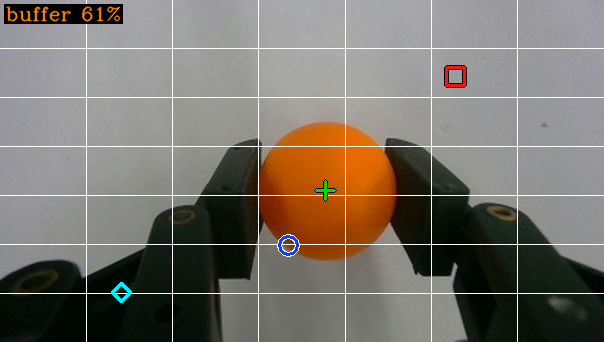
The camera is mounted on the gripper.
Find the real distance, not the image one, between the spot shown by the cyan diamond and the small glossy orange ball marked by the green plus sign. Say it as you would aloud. two inches
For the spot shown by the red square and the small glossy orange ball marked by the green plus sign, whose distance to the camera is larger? the spot shown by the red square
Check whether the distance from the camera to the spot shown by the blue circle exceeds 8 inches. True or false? false
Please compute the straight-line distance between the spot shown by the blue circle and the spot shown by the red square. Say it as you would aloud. four inches
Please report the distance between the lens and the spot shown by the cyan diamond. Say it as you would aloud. three inches
